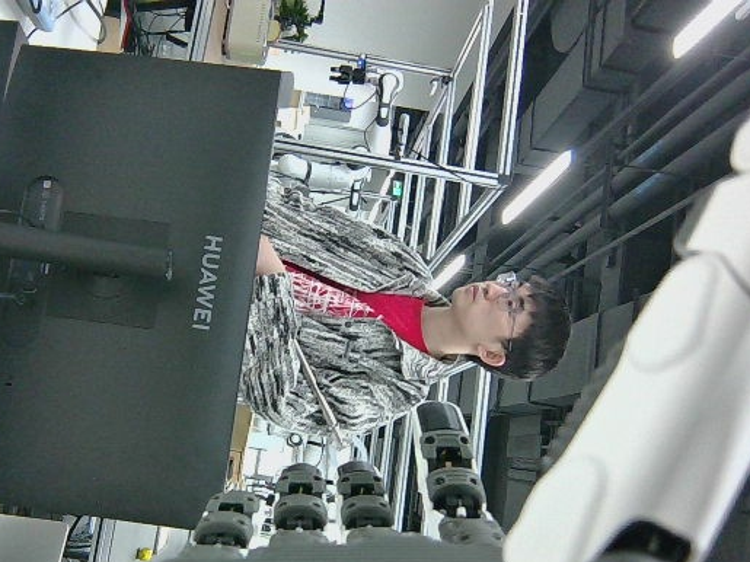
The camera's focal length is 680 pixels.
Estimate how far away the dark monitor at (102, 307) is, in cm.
77.3
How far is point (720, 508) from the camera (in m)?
0.08
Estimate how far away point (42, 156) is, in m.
0.77
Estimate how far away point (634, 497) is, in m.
0.08
